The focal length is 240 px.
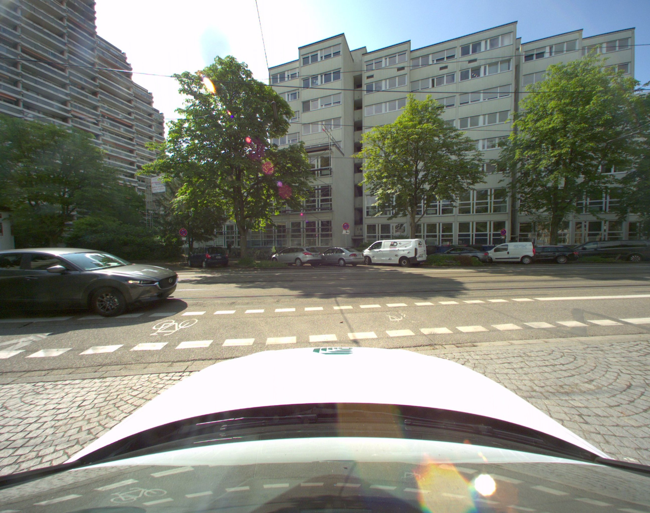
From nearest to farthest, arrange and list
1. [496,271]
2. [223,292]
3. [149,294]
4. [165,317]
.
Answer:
[165,317], [149,294], [223,292], [496,271]

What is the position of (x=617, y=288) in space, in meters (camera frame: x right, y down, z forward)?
(9.38, 1.08, 7.93)

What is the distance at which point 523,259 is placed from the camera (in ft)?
60.4

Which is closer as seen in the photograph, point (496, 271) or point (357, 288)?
point (357, 288)

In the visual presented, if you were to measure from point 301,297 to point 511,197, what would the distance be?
27307mm

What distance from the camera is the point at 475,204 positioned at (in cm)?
2868

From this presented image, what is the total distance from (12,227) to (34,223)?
3930mm

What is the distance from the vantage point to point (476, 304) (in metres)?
6.14

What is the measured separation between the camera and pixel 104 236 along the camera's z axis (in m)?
22.2

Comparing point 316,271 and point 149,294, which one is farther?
point 316,271

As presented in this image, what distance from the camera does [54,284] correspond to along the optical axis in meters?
5.31

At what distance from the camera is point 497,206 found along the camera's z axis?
31.7 metres

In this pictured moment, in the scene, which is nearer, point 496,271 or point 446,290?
point 446,290

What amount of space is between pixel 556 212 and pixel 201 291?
89.3ft

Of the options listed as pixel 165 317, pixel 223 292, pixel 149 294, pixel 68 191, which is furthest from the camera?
pixel 68 191

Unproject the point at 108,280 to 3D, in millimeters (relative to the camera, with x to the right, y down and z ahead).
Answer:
(-5045, 571, 5557)

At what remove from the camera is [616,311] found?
549cm

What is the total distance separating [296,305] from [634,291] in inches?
404

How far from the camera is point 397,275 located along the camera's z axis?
1190 centimetres

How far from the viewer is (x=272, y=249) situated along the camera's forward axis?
24.2 metres

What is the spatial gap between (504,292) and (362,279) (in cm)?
507

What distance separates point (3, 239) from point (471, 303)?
2753cm

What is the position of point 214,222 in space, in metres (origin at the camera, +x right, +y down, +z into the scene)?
(-9.69, -2.71, 20.50)
